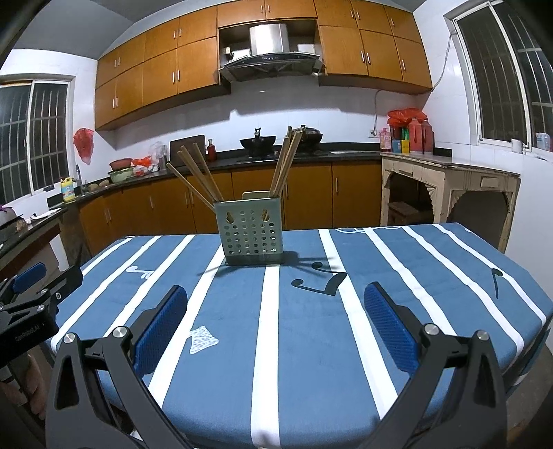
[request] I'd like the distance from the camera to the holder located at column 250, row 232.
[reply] Looks like 0.43 m.
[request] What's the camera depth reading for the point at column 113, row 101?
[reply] 1.52 m from the camera.
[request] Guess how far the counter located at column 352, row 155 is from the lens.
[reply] Somewhere near 1.49 m.
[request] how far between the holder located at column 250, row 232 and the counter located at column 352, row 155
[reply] Close to 1.35 m.
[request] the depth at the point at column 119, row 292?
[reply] It's 0.35 m away.
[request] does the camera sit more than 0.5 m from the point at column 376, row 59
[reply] Yep.
